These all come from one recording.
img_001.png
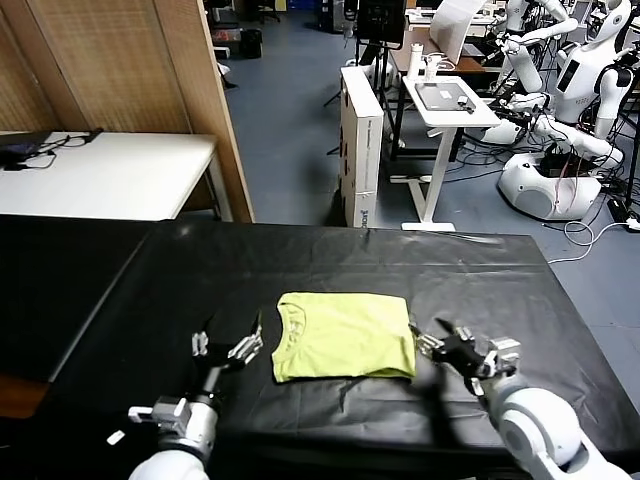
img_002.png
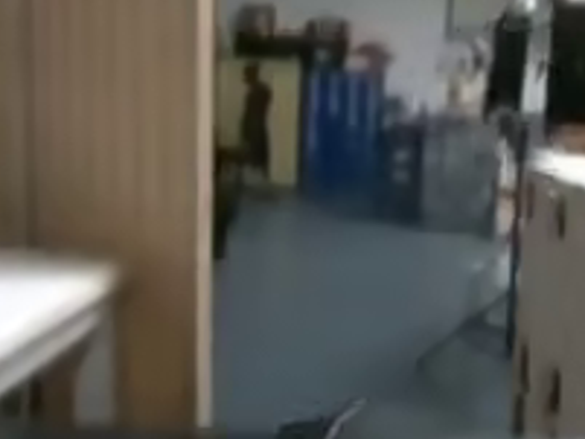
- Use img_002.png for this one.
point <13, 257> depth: 1.3 m.
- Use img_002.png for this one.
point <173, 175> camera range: 1.2 m.
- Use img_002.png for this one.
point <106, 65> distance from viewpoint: 1.3 m.
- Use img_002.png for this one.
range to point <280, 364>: 3.5 m.
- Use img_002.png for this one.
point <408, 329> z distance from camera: 4.0 m.
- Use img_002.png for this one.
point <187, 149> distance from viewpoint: 1.1 m.
